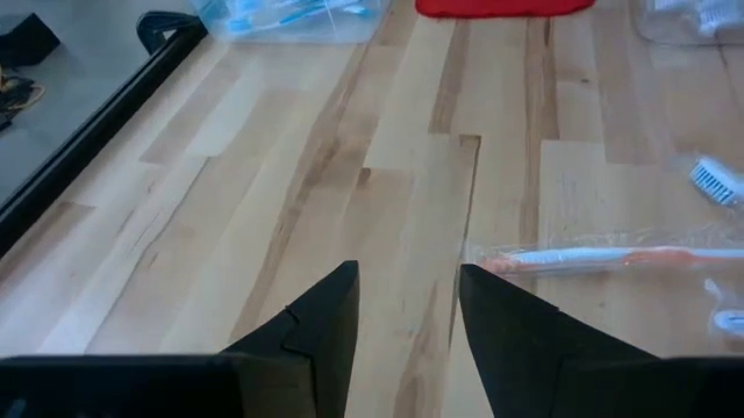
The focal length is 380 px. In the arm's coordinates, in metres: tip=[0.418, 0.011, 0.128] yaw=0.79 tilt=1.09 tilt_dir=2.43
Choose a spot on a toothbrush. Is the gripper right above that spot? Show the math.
Toothbrush: pixel (566, 259)
Spot straight below the gripper: (424, 396)
Offset right in the image ≈ 0.091 m
Offset up in the image ≈ 0.069 m
Image right, in the arm's axes = (cos(yaw), sin(yaw)) = (cos(0.79), sin(0.79)) = (0.704, 0.710)
Image up, in the arm's axes = (-sin(yaw), cos(yaw)) = (-0.710, 0.704)
Move = offset right × image right + offset up × image up = 0.091 × (0.704, 0.710) + 0.069 × (-0.710, 0.704) = (0.015, 0.113) m
Goal = tip + move = (0.418, 0.011) + (0.015, 0.113) = (0.433, 0.124) m
Length of the move = √(0.015² + 0.113²) = 0.114 m
Lined up (within 0.02 m)? 0.114 ≥ 0.02, so no
